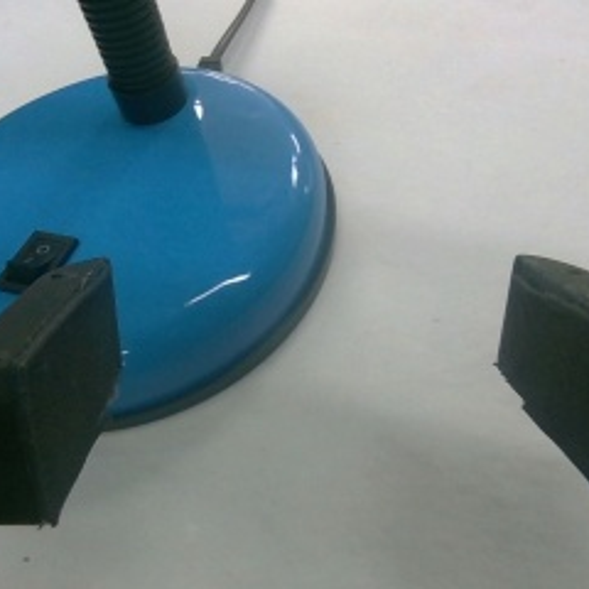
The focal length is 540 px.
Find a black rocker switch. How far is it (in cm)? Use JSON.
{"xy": [45, 251], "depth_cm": 14.7}
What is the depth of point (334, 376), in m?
0.141
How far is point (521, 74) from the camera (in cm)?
21.0
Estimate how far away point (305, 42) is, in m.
0.244
